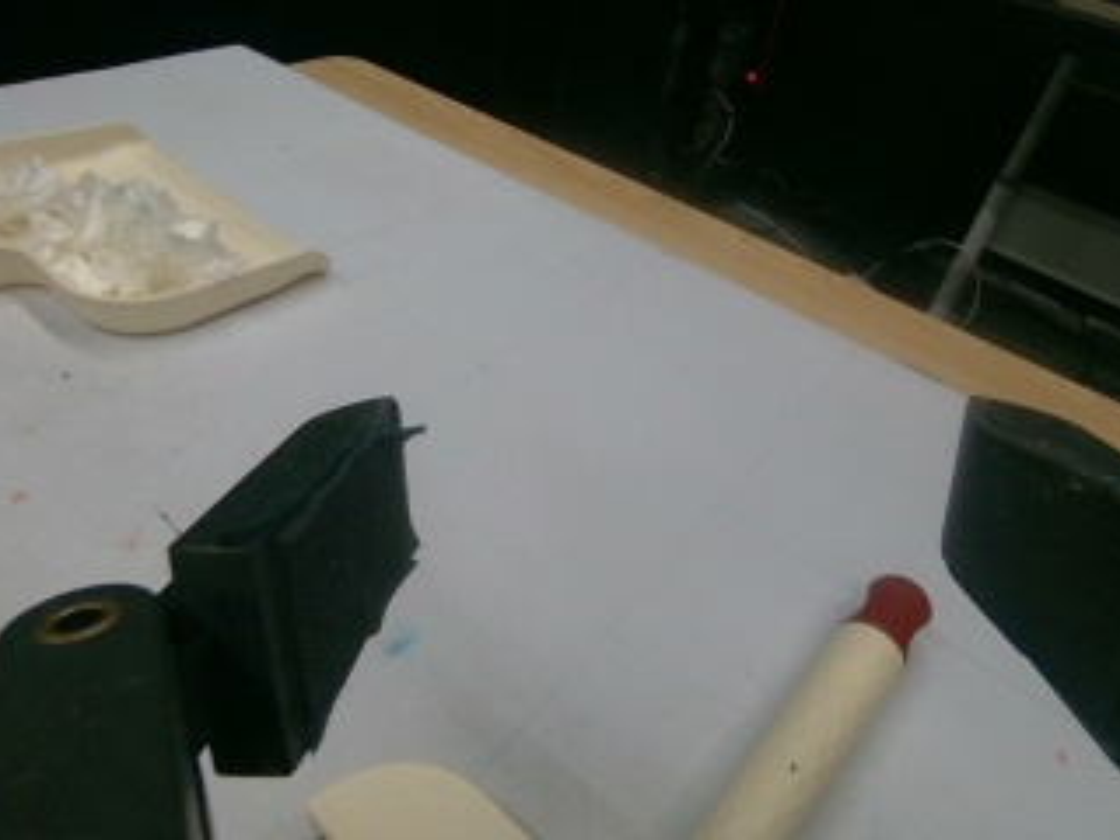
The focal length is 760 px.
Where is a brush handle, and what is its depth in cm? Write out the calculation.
Location: (817, 726)
Edge pixels: (793, 701), (854, 741)
Size in the image = sqrt((854 - 793)^2 + (741 - 701)^2) = 73 px
Actual size ≈ 2.0 cm
Depth = focal length * actual size / size in the image = 760 * 2.0 / 73 = 20.8 cm
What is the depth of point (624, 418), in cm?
32.6
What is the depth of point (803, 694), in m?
0.222
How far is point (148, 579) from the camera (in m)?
0.234
